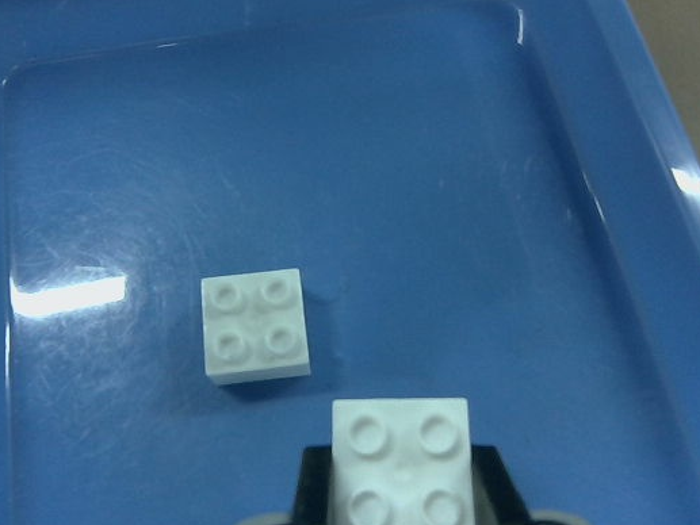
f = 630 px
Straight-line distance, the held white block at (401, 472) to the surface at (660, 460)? about 4.5 inches
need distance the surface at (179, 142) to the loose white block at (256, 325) about 3.5 inches
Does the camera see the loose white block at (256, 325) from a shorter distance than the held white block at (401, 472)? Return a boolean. false
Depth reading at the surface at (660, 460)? about 8.2 inches
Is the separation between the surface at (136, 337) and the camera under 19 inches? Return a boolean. true
